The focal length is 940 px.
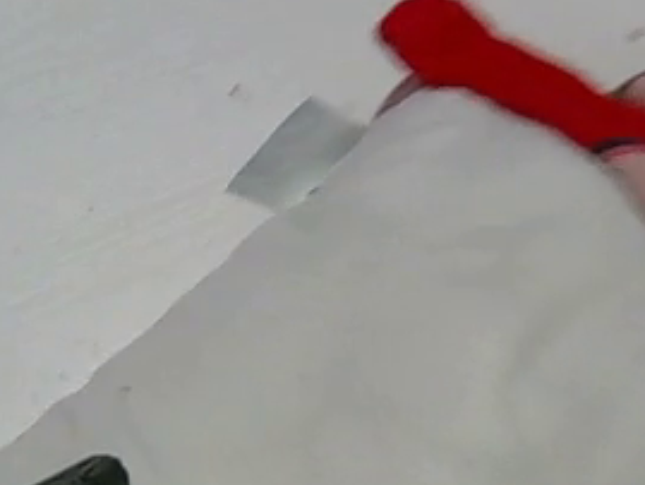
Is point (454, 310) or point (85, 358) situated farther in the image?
point (85, 358)

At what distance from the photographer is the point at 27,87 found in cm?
46.2

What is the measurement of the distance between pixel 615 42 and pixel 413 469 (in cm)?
33.3

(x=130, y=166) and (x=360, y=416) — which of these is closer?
(x=360, y=416)

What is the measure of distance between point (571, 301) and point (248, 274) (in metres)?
0.086

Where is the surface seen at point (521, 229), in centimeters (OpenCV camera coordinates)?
(5.5, -0.4, 25.8)

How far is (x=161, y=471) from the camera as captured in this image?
224 millimetres

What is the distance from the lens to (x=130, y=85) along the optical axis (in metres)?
0.465

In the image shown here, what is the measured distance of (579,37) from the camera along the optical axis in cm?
48.6

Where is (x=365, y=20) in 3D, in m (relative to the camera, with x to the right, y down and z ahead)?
(0.022, -0.108, 0.483)

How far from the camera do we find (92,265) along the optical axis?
1.411ft

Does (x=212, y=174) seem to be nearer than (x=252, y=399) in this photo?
No

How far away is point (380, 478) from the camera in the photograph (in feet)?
0.723

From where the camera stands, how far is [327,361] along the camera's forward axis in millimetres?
235

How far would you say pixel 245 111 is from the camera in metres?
0.462

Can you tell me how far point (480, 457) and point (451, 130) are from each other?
10.0 centimetres

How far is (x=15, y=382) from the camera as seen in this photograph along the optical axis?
0.409m

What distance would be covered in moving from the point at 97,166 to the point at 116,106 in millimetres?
31

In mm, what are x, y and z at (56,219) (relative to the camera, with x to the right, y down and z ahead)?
(-117, -9, 438)

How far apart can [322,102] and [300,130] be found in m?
0.019
